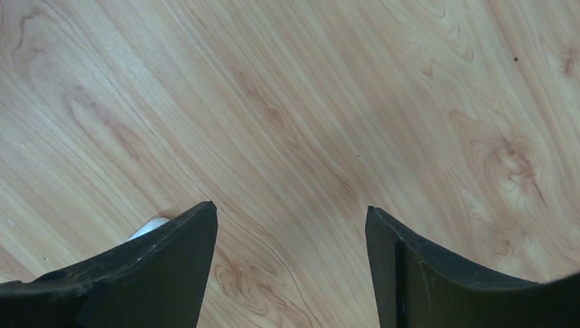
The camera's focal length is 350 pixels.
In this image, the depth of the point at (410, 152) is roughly 21.7 cm.
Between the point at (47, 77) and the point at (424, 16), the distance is 21.1 cm.
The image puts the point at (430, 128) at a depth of 21.6 cm.
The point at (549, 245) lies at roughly 24.0 cm from the camera.
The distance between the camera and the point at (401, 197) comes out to 22.3 cm.
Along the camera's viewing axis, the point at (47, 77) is 19.1 cm out.
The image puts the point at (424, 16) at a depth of 20.2 cm.
